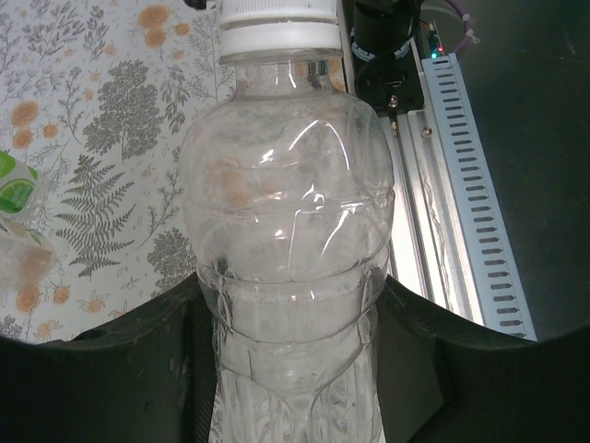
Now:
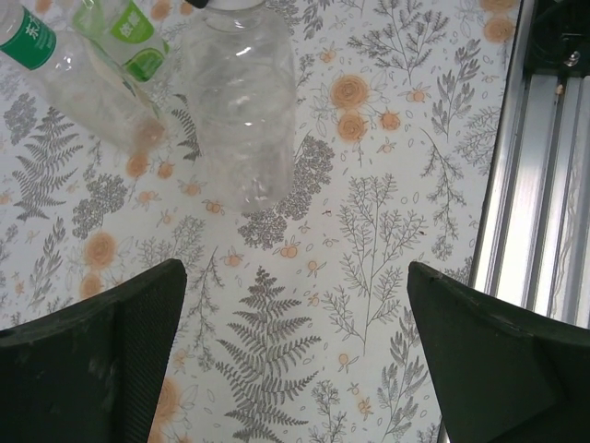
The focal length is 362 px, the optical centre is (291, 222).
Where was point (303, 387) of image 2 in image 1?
out of view
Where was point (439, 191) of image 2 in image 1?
hidden
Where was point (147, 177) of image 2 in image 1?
[43, 307]
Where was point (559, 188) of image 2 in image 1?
[420, 203]
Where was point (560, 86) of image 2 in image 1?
[393, 123]
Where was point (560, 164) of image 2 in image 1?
[415, 184]
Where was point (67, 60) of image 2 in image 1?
out of view
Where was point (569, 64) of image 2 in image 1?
[392, 105]
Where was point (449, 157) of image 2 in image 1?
hidden
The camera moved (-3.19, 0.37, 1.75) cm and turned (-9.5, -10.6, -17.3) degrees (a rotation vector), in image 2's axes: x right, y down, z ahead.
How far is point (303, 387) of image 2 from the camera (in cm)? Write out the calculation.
Match in image 1: out of view, so can't triangulate
Depth by eye ≈ 32.5 cm
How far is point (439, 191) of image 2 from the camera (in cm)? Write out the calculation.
Match in image 1: hidden, so can't triangulate
Depth by eye ≈ 33.8 cm
